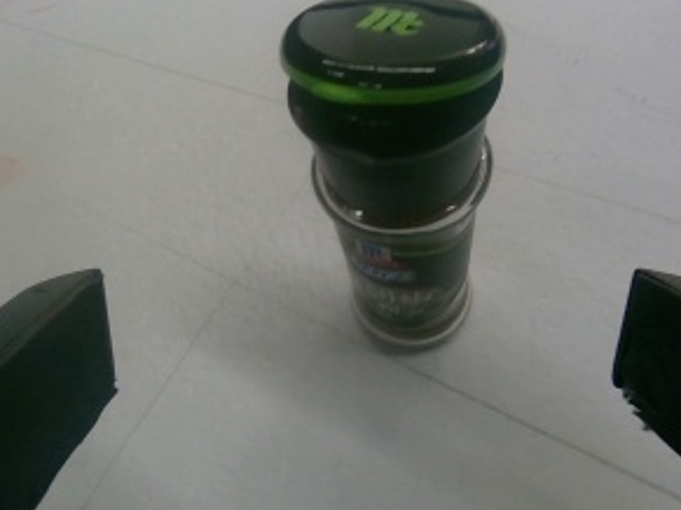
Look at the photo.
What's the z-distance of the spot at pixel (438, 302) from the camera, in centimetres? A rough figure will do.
15 cm
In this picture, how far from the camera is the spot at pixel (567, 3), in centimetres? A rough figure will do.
26 cm
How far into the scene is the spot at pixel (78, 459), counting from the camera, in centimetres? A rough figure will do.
18 cm
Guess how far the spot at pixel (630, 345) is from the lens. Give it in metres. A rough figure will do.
0.09 m
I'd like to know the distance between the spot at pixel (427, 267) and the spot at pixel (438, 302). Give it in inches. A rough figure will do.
1 in
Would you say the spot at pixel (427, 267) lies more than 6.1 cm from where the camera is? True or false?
True
